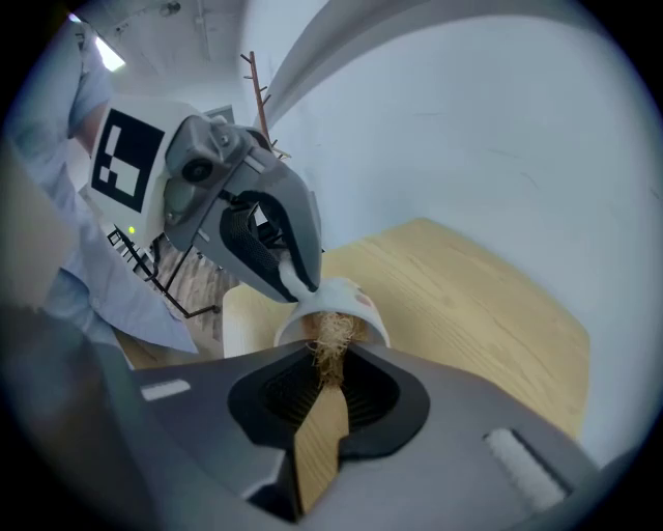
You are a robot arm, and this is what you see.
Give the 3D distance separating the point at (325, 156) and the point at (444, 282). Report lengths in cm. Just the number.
90.0
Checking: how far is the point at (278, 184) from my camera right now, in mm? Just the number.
95
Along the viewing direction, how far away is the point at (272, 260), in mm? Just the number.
142
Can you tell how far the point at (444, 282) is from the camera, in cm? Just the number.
26.6
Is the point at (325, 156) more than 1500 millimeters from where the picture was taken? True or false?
false
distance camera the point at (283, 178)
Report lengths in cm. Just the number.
9.4
